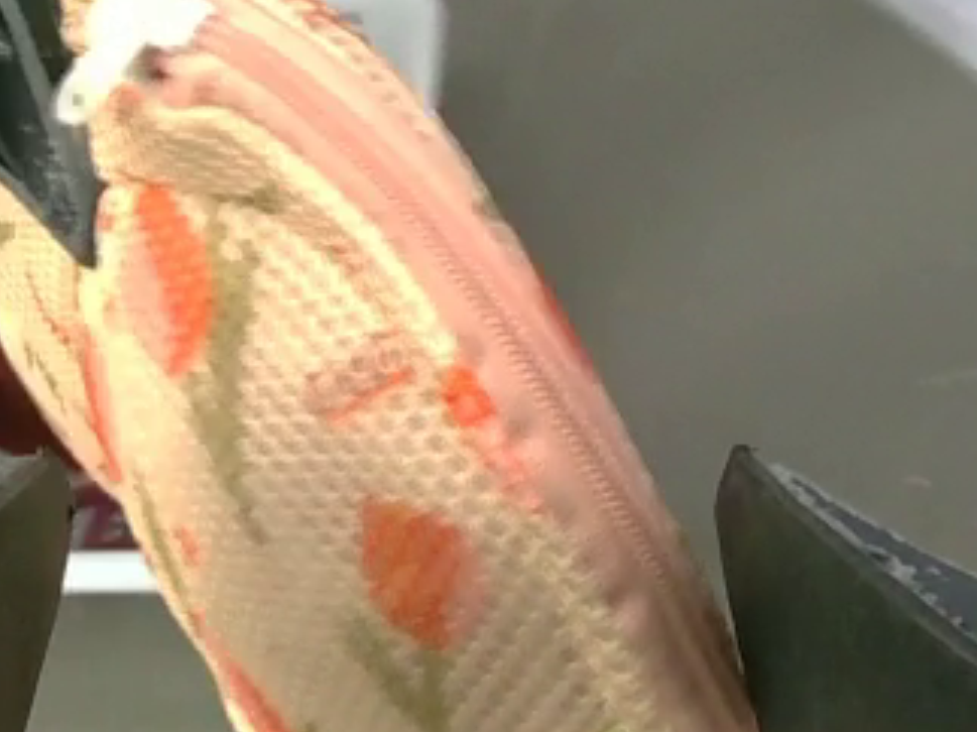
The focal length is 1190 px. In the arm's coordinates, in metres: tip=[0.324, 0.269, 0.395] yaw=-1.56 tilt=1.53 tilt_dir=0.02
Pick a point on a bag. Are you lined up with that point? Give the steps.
Bag: pixel (334, 394)
Going straight down, the gripper lands at: (393, 482)
Offset right in the picture: about -0.007 m
Offset up in the picture: about 0.009 m
Picture right, in the arm's axes = (cos(yaw), sin(yaw)) = (cos(-1.56), sin(-1.56)) = (0.011, -1.000)
Picture up, in the arm's axes = (-sin(yaw), cos(yaw)) = (1.000, 0.011)
Move = offset right * picture right + offset up * picture up = -0.007 * (0.011, -1.000) + 0.009 * (1.000, 0.011) = (0.009, 0.007) m
New position = tip + move = (0.324, 0.269) + (0.009, 0.007) = (0.333, 0.276) m
Distance to move = sqrt(0.009^2 + 0.007^2) = 0.011 m
Lined up (within 0.02 m)? 0.011 < 0.02, so yes
